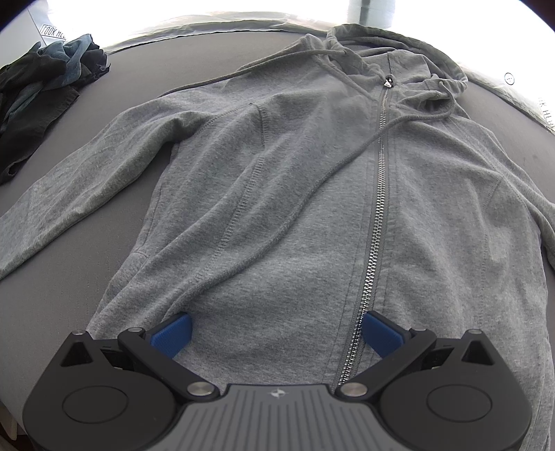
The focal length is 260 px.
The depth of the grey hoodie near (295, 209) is 17.5 cm.
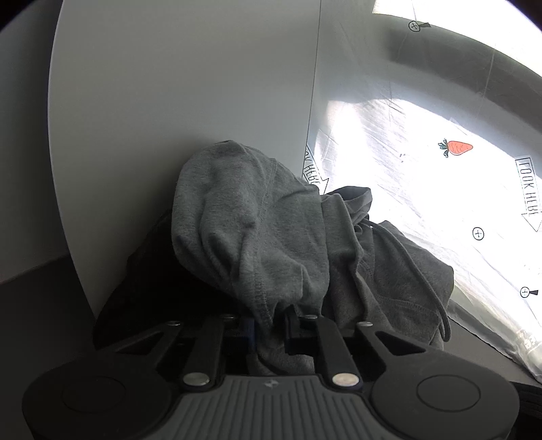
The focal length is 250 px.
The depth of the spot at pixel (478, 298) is 40.8 cm.
